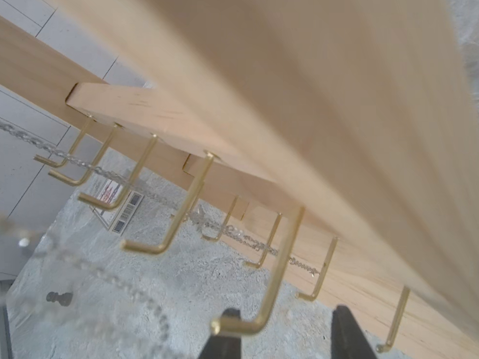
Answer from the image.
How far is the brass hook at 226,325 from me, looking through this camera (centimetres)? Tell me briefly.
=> The brass hook at 226,325 sits about 8.4 centimetres away.
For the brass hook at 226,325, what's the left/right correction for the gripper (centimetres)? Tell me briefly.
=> Should be 1.5 centimetres left.
